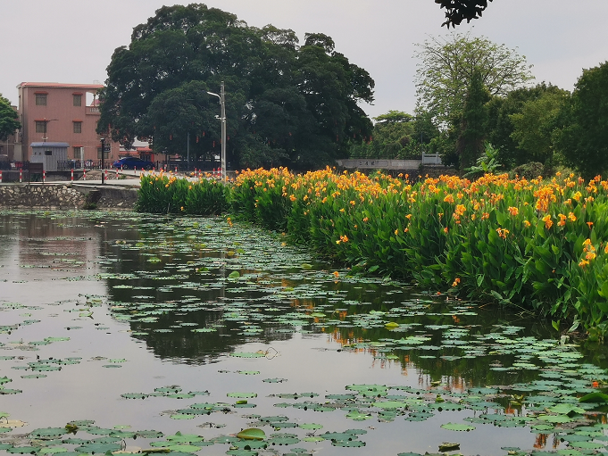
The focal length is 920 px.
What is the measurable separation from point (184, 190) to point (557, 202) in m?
29.6

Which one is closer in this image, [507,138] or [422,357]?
[422,357]

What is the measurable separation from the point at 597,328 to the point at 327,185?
12290mm

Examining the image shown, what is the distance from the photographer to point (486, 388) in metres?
7.60

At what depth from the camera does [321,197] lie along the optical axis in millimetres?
20824

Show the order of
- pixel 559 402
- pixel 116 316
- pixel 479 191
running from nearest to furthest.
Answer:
pixel 559 402
pixel 116 316
pixel 479 191

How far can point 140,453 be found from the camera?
578cm

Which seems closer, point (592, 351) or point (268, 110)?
point (592, 351)

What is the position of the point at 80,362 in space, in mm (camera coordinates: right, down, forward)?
(-2097, 1267, 8643)

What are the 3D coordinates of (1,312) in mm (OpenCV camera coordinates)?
(-3828, 1073, 11642)

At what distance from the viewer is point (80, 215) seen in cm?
4058

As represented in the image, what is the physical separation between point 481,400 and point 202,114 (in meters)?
62.8

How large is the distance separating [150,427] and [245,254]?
13.4 m

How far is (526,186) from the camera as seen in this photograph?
15238 mm

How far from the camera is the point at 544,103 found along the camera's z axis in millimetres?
68232

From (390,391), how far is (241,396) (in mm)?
1227

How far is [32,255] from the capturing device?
2024 cm

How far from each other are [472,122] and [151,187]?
35780 mm

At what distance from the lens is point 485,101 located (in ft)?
245

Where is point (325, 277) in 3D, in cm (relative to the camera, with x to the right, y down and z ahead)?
(36, 85, 1566)

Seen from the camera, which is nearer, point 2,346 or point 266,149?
point 2,346

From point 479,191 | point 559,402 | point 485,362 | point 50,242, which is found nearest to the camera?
point 559,402

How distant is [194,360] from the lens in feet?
28.9
